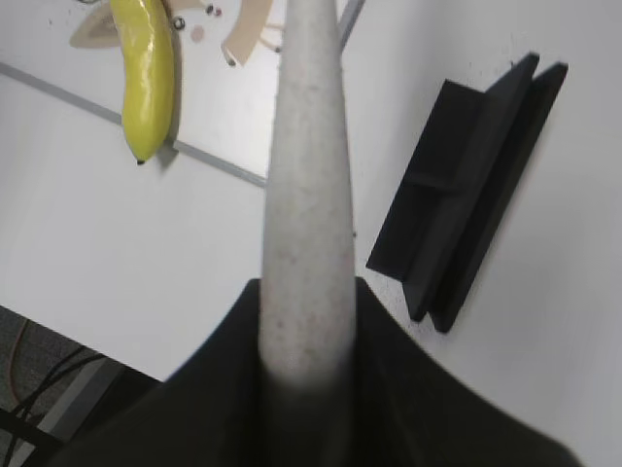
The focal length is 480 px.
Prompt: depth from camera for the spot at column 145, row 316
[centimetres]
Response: ~40.6 centimetres

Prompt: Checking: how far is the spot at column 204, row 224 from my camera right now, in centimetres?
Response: ~39.3 centimetres

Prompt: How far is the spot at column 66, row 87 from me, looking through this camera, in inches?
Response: ~15.7 inches

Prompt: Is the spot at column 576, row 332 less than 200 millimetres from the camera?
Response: No

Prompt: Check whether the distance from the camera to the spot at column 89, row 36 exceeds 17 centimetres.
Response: Yes

